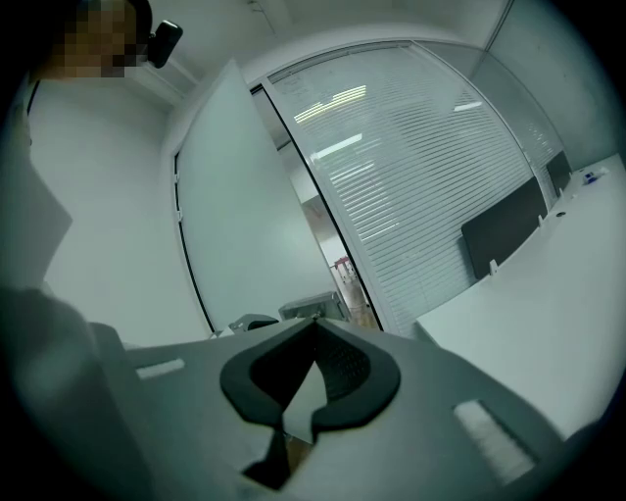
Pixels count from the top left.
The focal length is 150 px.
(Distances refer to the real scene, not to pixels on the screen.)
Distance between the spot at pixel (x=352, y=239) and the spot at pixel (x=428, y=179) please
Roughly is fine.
15 inches.
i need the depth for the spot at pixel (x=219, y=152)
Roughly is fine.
27 inches.
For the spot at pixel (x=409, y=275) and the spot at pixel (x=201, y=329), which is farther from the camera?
The spot at pixel (x=201, y=329).
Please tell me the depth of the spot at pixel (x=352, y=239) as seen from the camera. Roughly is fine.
20 inches.
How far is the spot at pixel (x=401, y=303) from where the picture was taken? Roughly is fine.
19 inches.
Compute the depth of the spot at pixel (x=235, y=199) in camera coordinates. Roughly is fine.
26 inches.
